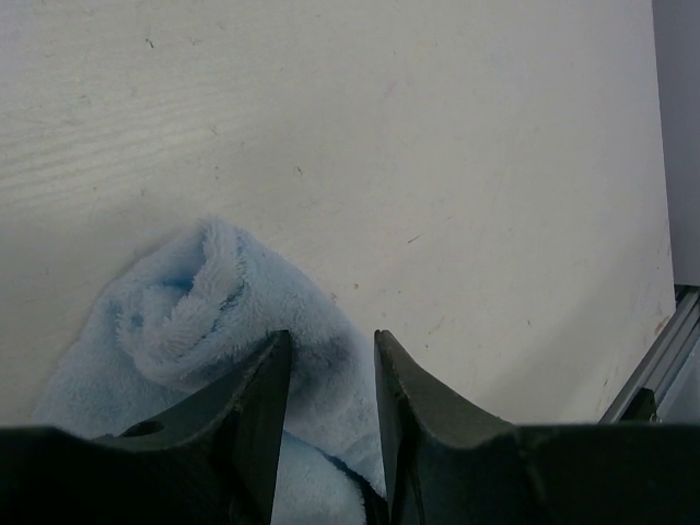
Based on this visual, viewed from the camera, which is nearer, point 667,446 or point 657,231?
point 667,446

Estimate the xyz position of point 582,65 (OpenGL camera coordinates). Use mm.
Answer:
(188, 168, -352)

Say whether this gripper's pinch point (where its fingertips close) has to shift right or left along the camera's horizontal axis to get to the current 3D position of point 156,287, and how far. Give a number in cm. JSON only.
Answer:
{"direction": "left", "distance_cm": 6.0}

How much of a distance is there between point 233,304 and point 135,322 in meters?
0.037

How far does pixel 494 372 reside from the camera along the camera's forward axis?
0.307 meters

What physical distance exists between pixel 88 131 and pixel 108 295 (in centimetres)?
5.8

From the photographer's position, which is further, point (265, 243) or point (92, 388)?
point (265, 243)

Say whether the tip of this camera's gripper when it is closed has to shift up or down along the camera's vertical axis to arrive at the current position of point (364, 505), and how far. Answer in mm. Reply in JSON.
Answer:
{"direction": "down", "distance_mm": 85}

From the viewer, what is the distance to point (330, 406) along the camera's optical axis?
0.540 ft

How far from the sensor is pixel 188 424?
7.2 centimetres

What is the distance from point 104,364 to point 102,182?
0.065 m

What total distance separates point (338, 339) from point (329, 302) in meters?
0.014

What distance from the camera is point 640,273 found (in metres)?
0.462

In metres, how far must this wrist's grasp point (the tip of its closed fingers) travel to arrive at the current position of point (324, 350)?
0.011

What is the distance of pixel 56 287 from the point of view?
14.5 cm

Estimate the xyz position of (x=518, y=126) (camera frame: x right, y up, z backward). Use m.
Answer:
(0.116, 0.100, -0.304)

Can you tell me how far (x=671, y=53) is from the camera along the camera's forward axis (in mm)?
472

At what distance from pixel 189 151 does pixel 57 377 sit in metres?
0.095

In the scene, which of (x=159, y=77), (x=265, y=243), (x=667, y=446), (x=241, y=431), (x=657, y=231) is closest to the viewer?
(x=667, y=446)

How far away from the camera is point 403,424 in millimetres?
77

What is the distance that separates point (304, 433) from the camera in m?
0.166

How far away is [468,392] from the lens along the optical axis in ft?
0.950

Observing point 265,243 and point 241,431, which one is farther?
point 265,243

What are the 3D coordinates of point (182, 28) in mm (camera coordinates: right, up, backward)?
(-68, 92, -164)

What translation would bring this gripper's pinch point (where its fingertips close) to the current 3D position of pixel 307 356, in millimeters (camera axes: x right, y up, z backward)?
(-10, -8, -7)

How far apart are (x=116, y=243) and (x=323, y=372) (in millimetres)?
90

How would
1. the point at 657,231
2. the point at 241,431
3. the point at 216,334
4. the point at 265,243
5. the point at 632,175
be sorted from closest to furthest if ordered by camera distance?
the point at 241,431
the point at 216,334
the point at 265,243
the point at 632,175
the point at 657,231
